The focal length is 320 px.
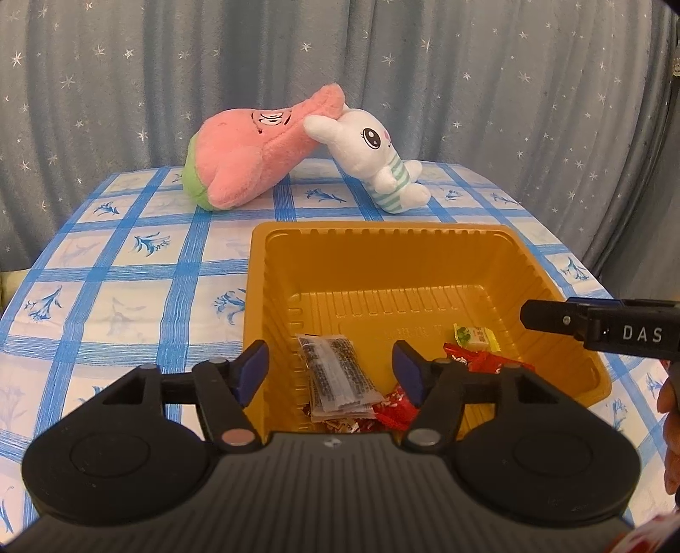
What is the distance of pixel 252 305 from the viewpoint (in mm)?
204

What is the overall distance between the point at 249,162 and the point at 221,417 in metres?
0.33

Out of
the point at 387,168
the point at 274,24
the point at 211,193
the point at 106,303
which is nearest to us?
the point at 106,303

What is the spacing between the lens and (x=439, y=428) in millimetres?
62

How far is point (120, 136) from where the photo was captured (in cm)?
50.1

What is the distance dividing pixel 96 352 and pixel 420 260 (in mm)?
321

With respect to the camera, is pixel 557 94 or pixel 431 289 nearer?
pixel 431 289

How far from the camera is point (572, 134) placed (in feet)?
2.39

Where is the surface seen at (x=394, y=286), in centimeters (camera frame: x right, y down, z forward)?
(6.2, 1.7, 31.3)

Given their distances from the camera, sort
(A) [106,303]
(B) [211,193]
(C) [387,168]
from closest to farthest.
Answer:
(A) [106,303] < (B) [211,193] < (C) [387,168]

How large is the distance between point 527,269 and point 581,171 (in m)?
0.89

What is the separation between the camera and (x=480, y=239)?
30.2cm

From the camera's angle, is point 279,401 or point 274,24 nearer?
point 279,401

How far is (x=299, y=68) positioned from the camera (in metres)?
0.48

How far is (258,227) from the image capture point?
0.27 meters

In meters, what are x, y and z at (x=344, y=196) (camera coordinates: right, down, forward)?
(0.018, -0.111, 0.474)

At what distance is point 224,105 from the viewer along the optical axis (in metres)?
0.56

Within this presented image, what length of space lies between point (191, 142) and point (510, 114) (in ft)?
2.37

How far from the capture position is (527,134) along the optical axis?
2.162 feet

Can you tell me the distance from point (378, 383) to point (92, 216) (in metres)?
0.47

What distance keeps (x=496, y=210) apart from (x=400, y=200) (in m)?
0.21

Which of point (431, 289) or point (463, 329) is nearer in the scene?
point (463, 329)

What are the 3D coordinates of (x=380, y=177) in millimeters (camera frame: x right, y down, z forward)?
(61, -117, 390)
